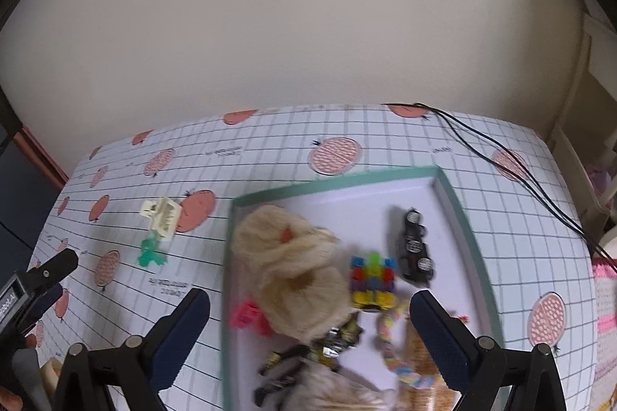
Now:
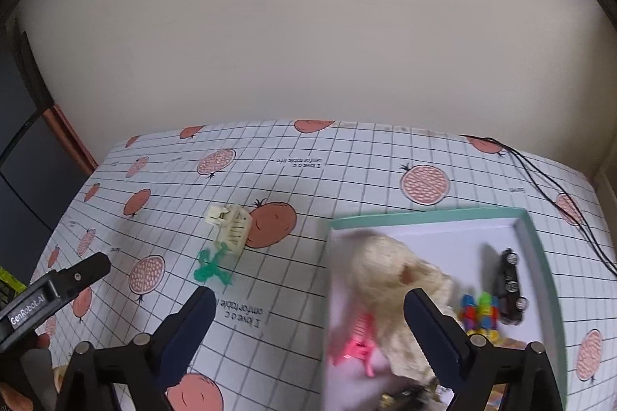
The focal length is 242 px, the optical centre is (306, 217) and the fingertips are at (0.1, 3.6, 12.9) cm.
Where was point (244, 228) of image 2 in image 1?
[174, 217]
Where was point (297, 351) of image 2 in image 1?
[212, 316]
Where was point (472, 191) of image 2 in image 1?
[385, 156]
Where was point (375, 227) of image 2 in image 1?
[276, 201]
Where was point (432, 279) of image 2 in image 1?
[303, 240]
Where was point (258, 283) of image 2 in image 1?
[184, 261]
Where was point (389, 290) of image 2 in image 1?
[266, 254]
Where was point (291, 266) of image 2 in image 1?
[208, 244]
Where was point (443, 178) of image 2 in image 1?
[355, 148]
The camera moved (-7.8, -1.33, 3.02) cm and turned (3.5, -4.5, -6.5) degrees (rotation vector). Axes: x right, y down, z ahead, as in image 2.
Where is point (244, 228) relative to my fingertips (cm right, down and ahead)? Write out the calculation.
In image 1: (174, 217)
Lens distortion: too large to triangulate
Depth by eye ≈ 25.2 cm
Right of the camera ≈ -6.6 cm
Down from the camera ≈ 1.2 cm
Offset = (right, down, depth) − fingertips = (-6.6, 1.2, 25.2) − (0.1, 3.6, 12.9) = (-6.7, -2.4, 12.3) cm
Would closing now pinch that exact spot? no
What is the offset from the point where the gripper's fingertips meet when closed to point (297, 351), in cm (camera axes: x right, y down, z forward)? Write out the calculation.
In image 1: (212, 316)
Lens distortion: too large to triangulate
Depth by eye ≈ 17.8 cm
Right of the camera ≈ -0.8 cm
Down from the camera ≈ 11.0 cm
Offset = (right, down, depth) − fingertips = (-0.8, 11.0, 17.8) − (0.1, 3.6, 12.9) = (-0.9, 7.4, 4.9) cm
Would closing now pinch that exact spot? no
